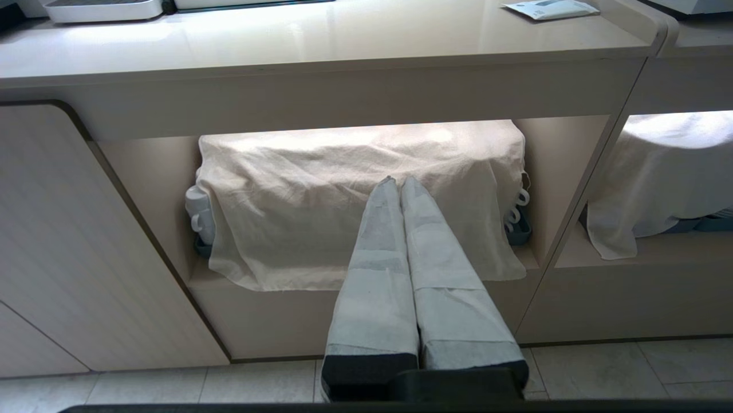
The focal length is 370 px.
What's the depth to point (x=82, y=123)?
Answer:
54.5 centimeters.
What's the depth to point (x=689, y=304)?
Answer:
98.2 centimeters.
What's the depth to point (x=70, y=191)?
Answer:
61.5 centimeters.
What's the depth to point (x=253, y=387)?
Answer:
106.0 centimeters.
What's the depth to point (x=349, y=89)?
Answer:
52.3 centimeters.
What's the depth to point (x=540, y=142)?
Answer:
80.5 centimeters.
